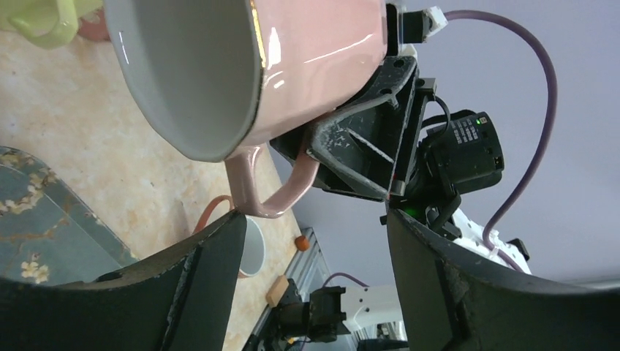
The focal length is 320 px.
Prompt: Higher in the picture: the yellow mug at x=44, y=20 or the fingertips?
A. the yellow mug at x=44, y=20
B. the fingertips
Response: A

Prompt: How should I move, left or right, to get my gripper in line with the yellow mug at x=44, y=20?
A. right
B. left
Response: B

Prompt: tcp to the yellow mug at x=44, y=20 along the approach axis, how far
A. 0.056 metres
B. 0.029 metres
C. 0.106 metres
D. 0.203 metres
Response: D

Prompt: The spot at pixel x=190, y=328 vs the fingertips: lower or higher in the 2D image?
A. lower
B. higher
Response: A

